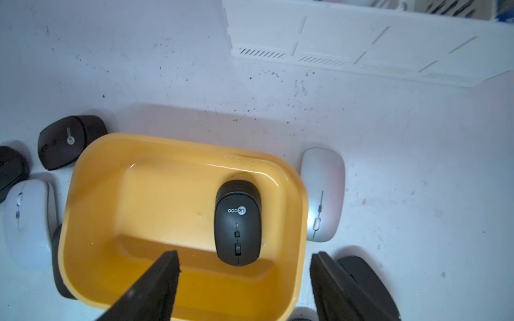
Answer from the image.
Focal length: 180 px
If the gripper moves left in the camera's view, relative to the pale mouse is it heading away from it or toward it?
[A] toward it [B] away from it
B
Imagine wiping the image blank with a sideways stroke beginning at the right border. Does the storage box located at (139, 192) vanish ahead of the centre point?
[A] no [B] yes
A
